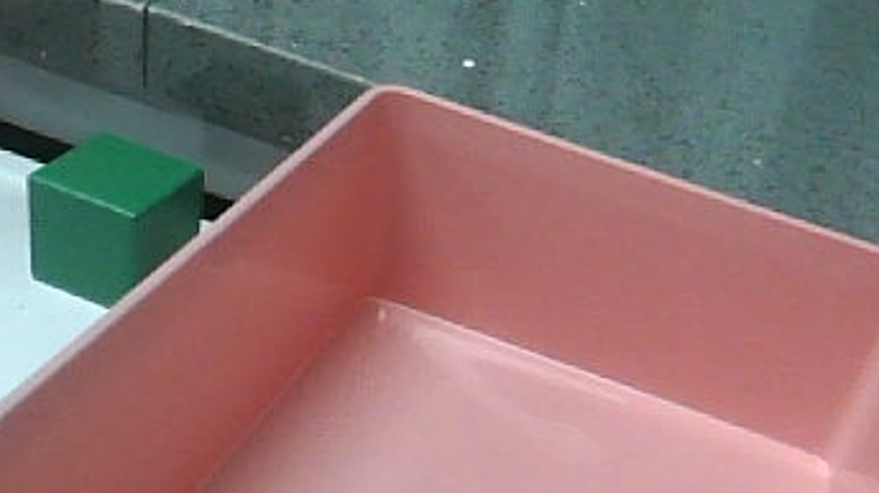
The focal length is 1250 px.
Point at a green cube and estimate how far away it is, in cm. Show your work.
Position in the image: (111, 205)
Edge pixels: (79, 295), (135, 144)
Span in the image = sqrt((135 - 79)^2 + (295 - 144)^2) = 161 px
True span: about 6.6 cm
Depth = focal length * true span / span in the image = 1250 * 6.6 / 161 = 51.2 cm
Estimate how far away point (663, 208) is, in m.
0.485
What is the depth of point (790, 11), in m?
0.721
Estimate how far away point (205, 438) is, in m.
0.423
